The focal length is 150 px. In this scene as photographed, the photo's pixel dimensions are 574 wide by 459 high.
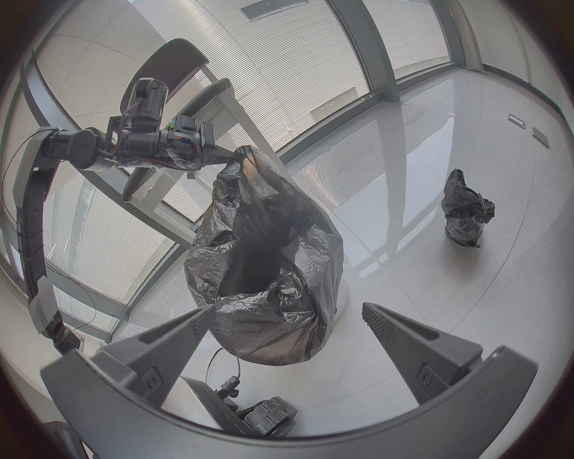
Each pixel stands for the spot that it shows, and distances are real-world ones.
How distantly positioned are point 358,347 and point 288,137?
944 mm

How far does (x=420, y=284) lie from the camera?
251 millimetres

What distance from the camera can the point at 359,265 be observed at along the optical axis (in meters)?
0.35

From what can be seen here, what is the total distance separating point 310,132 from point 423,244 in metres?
0.75

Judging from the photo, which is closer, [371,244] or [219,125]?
[219,125]

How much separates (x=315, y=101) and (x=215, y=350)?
122.0 centimetres

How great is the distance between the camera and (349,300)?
320 millimetres

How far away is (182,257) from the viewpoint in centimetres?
88.9

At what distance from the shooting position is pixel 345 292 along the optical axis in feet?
1.06

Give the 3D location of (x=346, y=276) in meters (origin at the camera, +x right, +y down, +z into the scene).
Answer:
(0.146, 0.114, 0.354)

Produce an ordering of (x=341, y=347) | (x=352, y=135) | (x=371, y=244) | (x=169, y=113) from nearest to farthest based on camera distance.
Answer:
(x=341, y=347)
(x=371, y=244)
(x=169, y=113)
(x=352, y=135)

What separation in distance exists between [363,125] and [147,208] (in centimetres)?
96.0

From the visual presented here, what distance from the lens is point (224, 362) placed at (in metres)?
0.37

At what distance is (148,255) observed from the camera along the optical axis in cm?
86.6

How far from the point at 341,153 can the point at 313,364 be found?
0.75 metres

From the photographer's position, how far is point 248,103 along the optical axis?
61.5cm

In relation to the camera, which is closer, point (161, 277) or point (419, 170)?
point (419, 170)

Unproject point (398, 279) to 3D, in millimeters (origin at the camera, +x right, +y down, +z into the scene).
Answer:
(244, 109, 283)

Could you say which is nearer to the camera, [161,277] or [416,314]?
[416,314]

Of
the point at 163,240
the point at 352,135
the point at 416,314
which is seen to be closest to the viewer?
the point at 416,314

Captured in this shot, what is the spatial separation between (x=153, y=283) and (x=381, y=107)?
1.97m

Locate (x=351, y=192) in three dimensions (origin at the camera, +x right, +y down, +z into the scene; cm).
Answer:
(21.3, -12.2, 47.7)

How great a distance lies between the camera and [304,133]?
2.537 feet
